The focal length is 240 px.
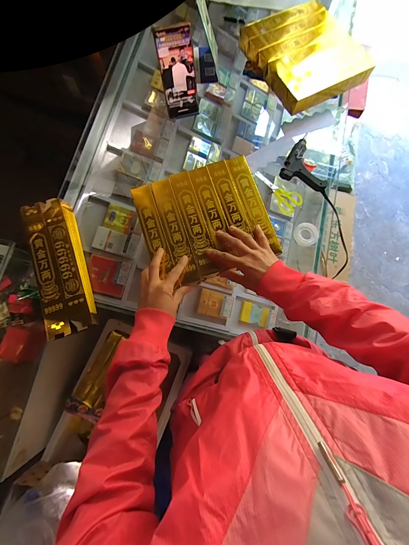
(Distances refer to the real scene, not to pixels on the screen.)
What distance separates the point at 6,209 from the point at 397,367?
6.366 ft

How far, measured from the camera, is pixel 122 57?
2.117 ft

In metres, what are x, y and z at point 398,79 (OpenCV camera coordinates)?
(1.272, -1.272, 1.603)

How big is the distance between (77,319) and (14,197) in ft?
4.91

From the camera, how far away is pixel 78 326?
0.46 meters

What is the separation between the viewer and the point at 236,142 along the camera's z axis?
0.73m

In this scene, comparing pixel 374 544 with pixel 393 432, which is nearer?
pixel 374 544

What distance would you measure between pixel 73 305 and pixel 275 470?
1.401ft

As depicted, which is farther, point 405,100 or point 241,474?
point 405,100

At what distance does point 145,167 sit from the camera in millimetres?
619

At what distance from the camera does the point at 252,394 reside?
23.4 centimetres

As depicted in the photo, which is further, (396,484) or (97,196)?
(97,196)

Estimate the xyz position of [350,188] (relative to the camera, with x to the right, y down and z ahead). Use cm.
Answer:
(48.6, -27.8, 81.1)

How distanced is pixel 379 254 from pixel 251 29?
125.1 centimetres

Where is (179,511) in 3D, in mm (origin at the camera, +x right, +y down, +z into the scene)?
(-17, 162, 165)

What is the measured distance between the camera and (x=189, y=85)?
1.776ft

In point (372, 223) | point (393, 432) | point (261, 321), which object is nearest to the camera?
point (393, 432)

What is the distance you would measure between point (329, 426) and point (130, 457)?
242 millimetres

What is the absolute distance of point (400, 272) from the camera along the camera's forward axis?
133.3 cm

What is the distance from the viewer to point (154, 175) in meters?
0.62

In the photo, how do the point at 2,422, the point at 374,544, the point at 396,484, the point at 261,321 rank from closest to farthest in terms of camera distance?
the point at 374,544 → the point at 396,484 → the point at 261,321 → the point at 2,422

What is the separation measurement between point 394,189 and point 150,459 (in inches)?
69.93

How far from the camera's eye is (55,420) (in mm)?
826
